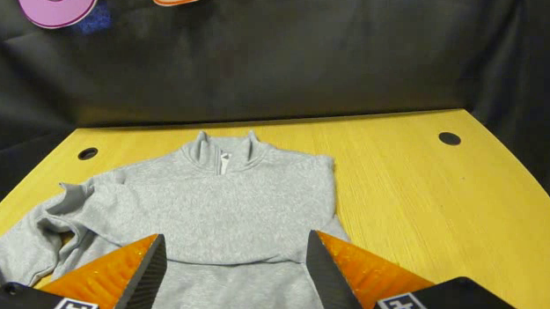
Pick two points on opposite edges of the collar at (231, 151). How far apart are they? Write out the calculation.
Real size ~ 16.5 cm
Edge pixels: (182, 152), (267, 151)
Size in pixels = sqrt((267 - 182)**2 + (152 - 151)**2) = 85 px
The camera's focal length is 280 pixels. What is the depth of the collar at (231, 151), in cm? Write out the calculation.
Distance from the camera = focal length * real size / size in pixels = 280 * 16.5 / 85 = 54.4 cm
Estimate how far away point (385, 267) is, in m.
0.10
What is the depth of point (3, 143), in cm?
61.1
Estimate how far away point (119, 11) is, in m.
0.53
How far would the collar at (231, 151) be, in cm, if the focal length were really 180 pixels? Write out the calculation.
Distance from the camera = focal length * real size / size in pixels = 180 * 16.5 / 85 = 34.9 cm
